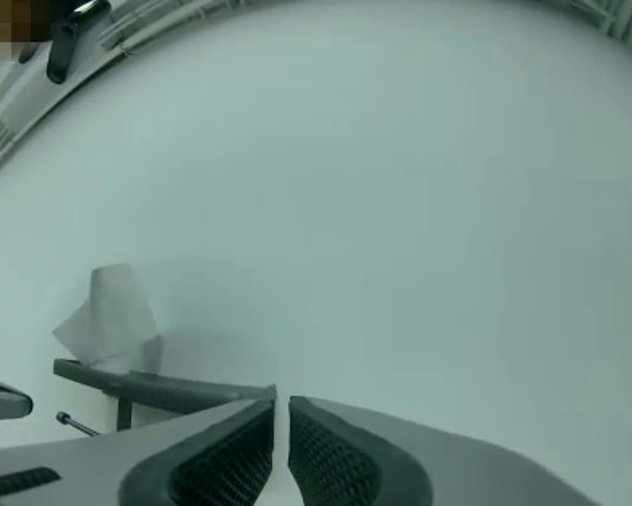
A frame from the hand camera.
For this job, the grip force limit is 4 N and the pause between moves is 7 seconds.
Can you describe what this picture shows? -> A gripper with two dark, textured jaws is over a mostly empty pale surface, with a thin whitish sheet-like piece sticking up behind a dark bar on the left.
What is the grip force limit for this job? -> The grip force limit is 4 N.
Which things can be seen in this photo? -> There are two gripper jaws, a pale surface, a thin whitish sheet-like piece, a dark bar, a small thin rod with a knobbed end, and a black object in the top left corner.
Is the point at (172, 360) nearer to the point the photo was taken from than the point at (117, 323)? (yes/no) -> No
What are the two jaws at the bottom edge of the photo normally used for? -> They are used to grip and hold objects.
